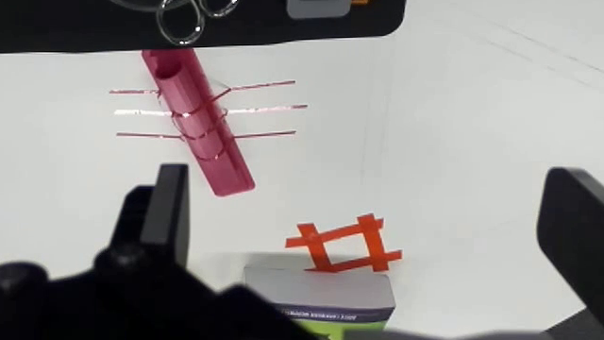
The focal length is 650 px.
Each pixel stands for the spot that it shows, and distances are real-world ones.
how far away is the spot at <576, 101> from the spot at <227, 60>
32.5 cm
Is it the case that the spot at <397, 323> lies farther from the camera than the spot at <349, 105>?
yes
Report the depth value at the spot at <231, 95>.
57.4 cm
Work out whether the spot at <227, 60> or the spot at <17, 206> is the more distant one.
the spot at <17, 206>
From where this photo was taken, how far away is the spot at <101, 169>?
62.5 cm
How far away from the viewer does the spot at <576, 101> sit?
62.2 cm
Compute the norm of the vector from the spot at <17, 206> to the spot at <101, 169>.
10.9 cm
